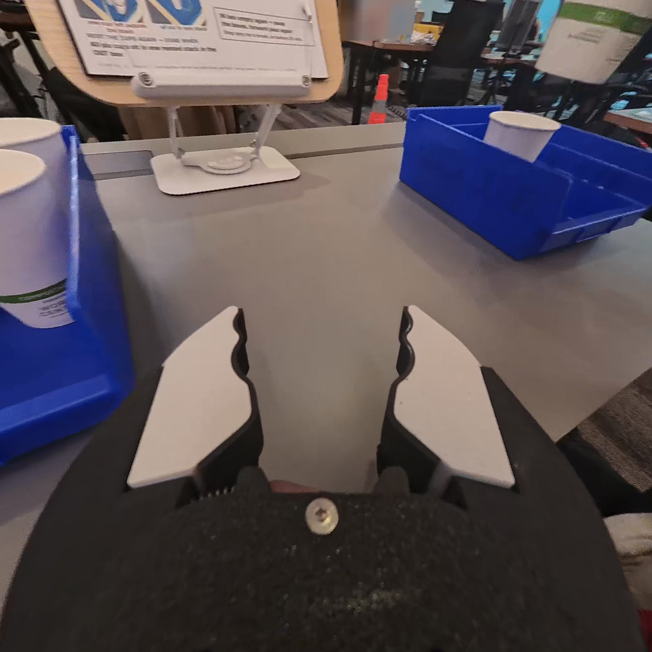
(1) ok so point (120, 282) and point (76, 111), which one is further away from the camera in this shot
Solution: Point (76, 111).
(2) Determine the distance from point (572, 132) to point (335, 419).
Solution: ~552 mm.
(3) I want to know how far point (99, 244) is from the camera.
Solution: ~214 mm.
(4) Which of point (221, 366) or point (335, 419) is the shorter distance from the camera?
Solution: Point (221, 366).
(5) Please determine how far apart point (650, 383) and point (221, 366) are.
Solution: ~1740 mm.
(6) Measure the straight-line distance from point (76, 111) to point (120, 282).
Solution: ~1896 mm.
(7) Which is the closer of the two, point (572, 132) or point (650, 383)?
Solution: Point (572, 132).
